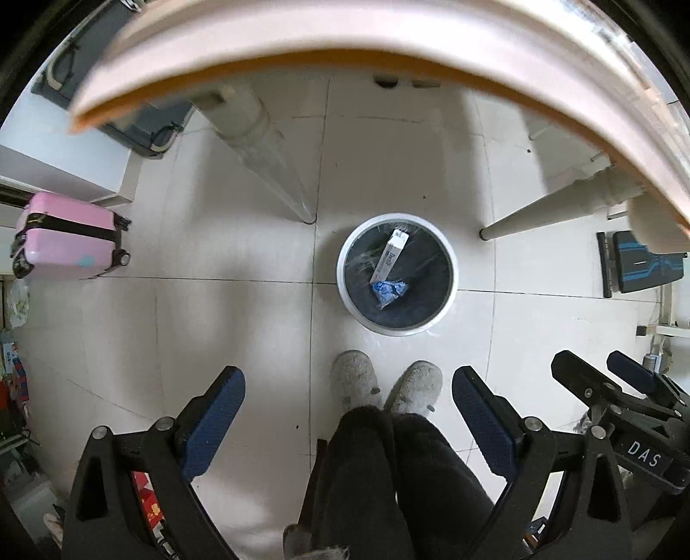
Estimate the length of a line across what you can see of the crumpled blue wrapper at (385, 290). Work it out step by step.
Real size ≈ 8.5 cm
Edge pixels: (375, 296), (405, 282)
Size in the image = √((405 − 375)² + (296 − 282)²) = 33 px
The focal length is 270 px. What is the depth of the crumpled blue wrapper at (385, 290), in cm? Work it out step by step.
Distance from the camera = focal length × real size ÷ size in the image = 270 × 8.5 ÷ 33 = 69.5 cm
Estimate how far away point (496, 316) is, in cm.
74.5
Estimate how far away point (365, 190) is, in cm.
74.9
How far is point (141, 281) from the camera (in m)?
0.742
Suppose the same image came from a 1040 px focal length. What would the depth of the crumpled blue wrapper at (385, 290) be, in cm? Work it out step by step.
Distance from the camera = focal length × real size ÷ size in the image = 1040 × 8.5 ÷ 33 = 267.9 cm
